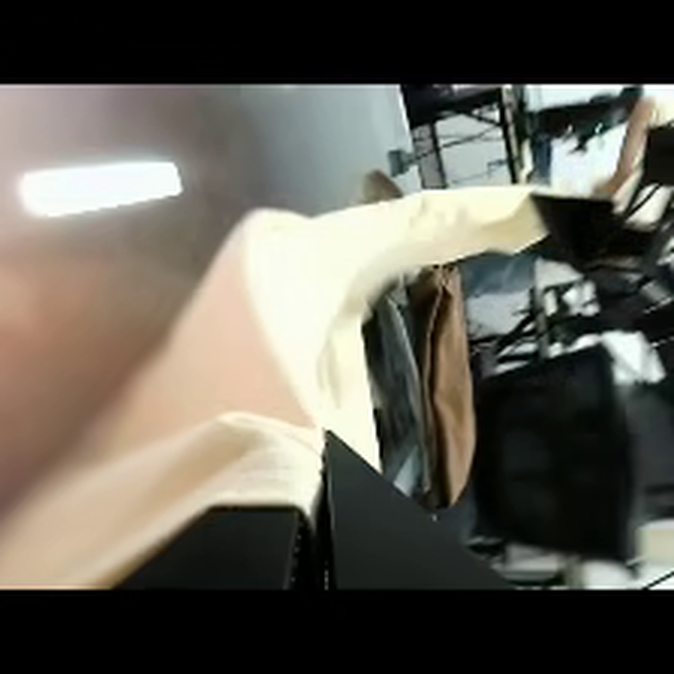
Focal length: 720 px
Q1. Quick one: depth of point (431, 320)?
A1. ~94.2 centimeters

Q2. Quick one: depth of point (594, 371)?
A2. ~164.4 centimeters

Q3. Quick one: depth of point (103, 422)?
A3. ~40.1 centimeters

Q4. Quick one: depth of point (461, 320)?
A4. ~100.8 centimeters

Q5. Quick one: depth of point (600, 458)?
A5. ~160.0 centimeters

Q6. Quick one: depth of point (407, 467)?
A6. ~95.1 centimeters

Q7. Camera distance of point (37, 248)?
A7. ~37.3 centimeters

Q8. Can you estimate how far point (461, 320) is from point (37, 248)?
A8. ~72.4 centimeters

